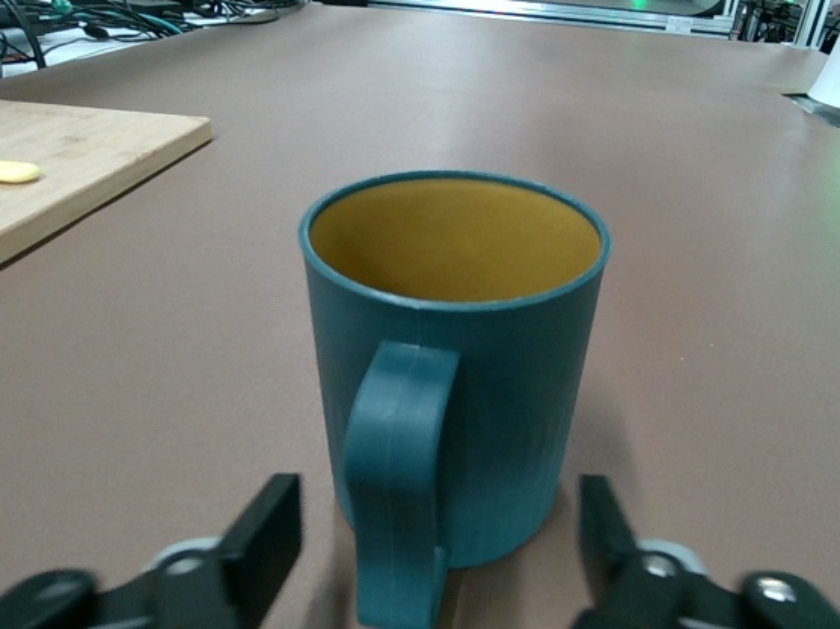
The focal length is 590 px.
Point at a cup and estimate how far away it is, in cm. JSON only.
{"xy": [454, 281], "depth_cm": 19.9}
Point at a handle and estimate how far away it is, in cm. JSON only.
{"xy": [394, 426], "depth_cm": 11.5}
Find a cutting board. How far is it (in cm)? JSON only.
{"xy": [92, 154], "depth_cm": 39.6}
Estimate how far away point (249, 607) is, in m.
0.12
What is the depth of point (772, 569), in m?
0.18
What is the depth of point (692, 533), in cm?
18.5
